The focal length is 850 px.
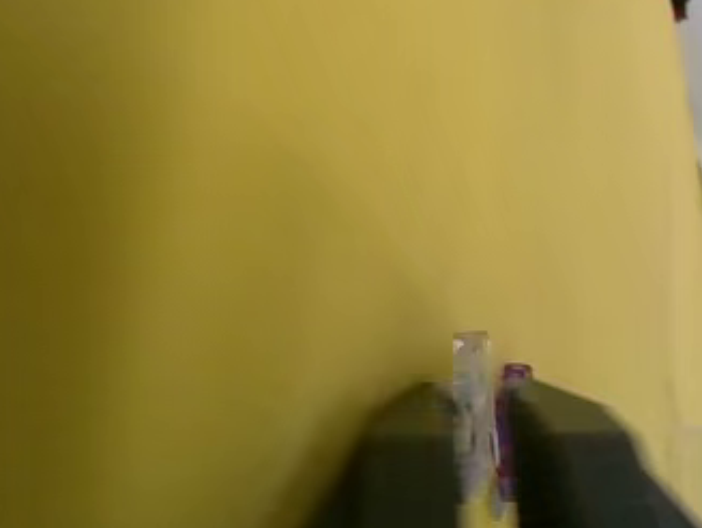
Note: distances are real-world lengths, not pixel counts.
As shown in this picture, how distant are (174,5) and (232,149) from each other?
12 mm

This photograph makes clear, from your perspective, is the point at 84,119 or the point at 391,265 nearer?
the point at 84,119

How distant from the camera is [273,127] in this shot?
0.080m

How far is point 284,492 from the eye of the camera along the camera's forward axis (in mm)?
76

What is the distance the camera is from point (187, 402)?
67mm

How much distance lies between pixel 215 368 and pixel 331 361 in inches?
0.72

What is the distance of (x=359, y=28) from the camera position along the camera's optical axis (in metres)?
0.096

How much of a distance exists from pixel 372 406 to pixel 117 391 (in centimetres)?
3.7

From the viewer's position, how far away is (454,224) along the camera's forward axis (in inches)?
4.67

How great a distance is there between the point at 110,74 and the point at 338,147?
0.031 metres

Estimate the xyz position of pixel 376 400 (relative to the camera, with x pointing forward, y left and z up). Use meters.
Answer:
(0.093, -0.003, -0.015)

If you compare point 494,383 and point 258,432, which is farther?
point 494,383

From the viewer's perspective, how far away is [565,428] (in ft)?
0.255

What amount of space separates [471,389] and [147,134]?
0.053m

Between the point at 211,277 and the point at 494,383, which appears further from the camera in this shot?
the point at 494,383

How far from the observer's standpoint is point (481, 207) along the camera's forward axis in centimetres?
12.9

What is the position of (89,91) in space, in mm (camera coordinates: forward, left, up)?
(62, 19, 12)

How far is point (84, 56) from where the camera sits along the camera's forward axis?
0.062m

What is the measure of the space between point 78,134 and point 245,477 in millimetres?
31

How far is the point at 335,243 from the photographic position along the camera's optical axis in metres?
0.088

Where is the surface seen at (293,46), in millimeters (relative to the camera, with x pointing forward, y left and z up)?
(84, 5, 21)
